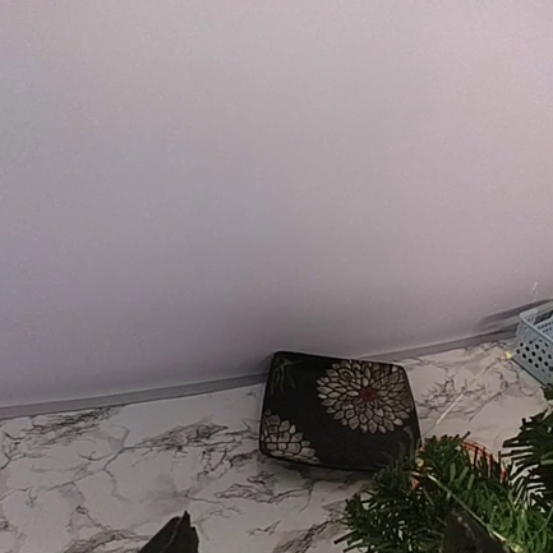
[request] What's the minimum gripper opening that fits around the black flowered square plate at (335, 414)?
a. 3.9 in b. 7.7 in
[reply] b
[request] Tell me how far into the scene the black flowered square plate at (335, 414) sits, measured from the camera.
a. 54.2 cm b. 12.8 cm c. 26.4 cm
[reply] a
